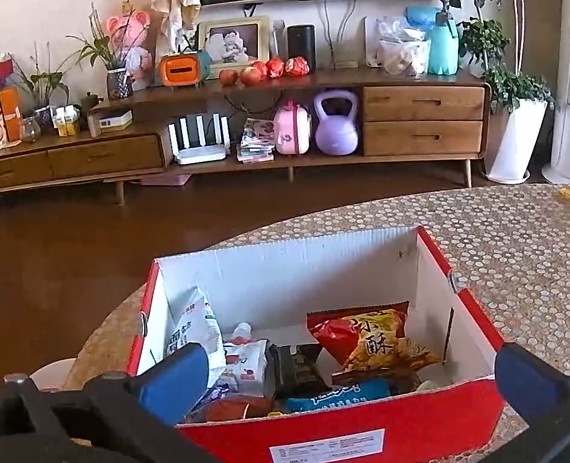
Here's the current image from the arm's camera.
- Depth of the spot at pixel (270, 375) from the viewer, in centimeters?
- approx. 41.0 cm
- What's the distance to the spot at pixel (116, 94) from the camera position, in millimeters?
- approx. 1842 mm
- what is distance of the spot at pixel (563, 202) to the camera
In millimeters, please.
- approx. 684 mm
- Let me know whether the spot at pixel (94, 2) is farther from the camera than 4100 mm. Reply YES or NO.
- NO
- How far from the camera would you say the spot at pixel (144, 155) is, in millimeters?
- approx. 1849 mm
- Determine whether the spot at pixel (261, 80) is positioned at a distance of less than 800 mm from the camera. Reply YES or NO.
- NO
